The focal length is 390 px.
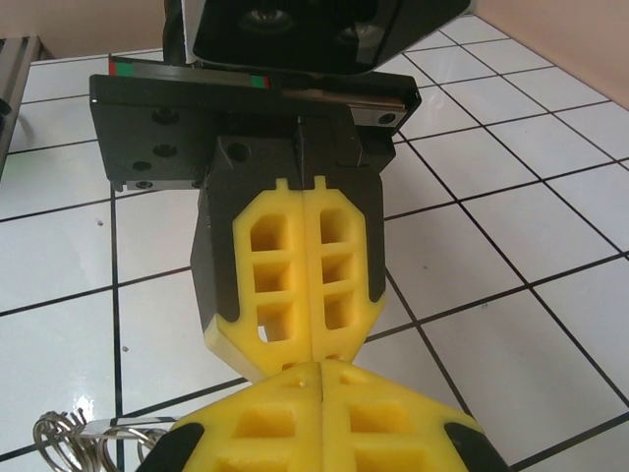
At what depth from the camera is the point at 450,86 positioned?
1.662 ft

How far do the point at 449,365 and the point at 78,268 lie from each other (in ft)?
0.926

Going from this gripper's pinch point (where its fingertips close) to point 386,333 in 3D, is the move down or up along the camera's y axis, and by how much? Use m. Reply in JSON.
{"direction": "down", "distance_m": 0.031}

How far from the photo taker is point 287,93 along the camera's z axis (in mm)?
116

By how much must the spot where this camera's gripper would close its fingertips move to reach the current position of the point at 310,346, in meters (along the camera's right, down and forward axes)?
(-0.003, -0.005, 0.013)

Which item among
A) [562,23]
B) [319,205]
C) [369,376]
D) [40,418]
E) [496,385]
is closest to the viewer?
[369,376]

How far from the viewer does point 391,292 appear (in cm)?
29.3

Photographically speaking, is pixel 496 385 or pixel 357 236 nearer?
pixel 357 236

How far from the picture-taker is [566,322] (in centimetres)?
28.1

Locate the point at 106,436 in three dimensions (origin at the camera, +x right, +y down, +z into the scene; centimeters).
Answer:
(-11.5, 10.9, 21.4)

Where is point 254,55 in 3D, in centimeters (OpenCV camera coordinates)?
(-1.6, -4.8, 10.0)

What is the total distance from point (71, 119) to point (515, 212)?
1.559ft

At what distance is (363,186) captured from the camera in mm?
116

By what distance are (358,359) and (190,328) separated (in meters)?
0.117

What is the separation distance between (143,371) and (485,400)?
217 mm

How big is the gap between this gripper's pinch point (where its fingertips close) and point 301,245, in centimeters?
3.6

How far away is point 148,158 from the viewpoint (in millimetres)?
115

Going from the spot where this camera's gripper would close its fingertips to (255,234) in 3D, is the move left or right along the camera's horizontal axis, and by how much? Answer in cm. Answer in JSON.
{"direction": "left", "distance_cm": 1.8}

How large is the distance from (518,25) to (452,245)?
527 mm

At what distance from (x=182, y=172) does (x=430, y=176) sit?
0.307 metres

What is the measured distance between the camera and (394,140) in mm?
423

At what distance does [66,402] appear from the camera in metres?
0.233

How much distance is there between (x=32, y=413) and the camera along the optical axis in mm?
228

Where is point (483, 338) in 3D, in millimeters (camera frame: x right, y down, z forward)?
(118, 69, 270)

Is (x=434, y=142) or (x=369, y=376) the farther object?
(x=434, y=142)

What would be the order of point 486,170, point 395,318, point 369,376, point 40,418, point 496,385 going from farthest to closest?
point 486,170 > point 395,318 > point 496,385 > point 40,418 > point 369,376

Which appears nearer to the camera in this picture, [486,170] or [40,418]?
[40,418]
